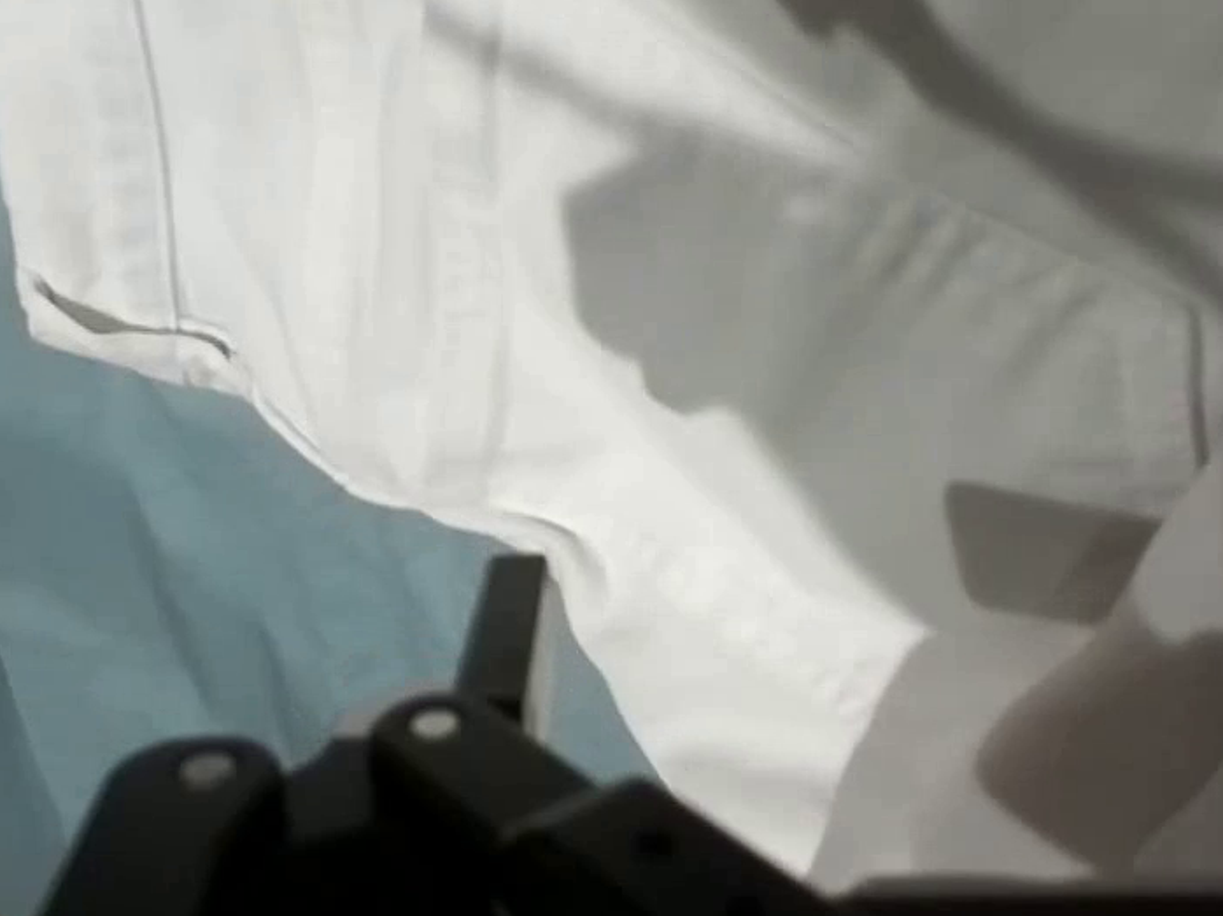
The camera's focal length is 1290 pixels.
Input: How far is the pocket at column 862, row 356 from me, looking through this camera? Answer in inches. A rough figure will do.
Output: 10 in
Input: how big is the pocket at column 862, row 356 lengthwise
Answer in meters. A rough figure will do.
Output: 0.16 m
